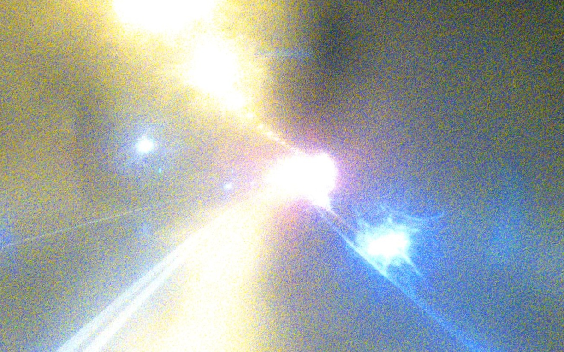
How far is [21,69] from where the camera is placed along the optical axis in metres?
19.3

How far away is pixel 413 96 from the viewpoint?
60.8 ft

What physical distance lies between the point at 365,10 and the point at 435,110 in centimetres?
282

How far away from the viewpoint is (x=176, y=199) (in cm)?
3859

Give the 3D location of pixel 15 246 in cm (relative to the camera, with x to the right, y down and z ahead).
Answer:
(-526, 132, 1466)

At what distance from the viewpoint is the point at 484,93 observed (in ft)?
41.3

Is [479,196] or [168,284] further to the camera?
[479,196]

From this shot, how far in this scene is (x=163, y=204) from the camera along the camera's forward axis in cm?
3372

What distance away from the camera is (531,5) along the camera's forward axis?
9904 millimetres

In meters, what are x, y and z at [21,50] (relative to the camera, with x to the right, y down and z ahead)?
(-6.66, -3.07, 18.96)

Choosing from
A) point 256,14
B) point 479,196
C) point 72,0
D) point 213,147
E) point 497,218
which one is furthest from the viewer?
point 213,147

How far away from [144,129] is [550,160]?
3692 centimetres

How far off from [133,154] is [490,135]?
114 ft

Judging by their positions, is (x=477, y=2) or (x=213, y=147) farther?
(x=213, y=147)

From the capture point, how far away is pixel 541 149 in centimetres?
1019

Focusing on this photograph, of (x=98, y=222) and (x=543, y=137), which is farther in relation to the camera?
(x=98, y=222)

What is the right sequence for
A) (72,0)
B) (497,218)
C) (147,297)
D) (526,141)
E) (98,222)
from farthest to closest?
(98,222), (72,0), (497,218), (526,141), (147,297)

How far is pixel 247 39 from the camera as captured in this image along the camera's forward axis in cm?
2133

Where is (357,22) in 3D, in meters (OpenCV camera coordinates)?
(1.88, -3.64, 18.54)

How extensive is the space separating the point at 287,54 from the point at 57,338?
18825mm

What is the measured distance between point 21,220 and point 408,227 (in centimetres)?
1003

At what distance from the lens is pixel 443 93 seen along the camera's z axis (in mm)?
15318

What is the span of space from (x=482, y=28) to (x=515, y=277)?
4.25 m
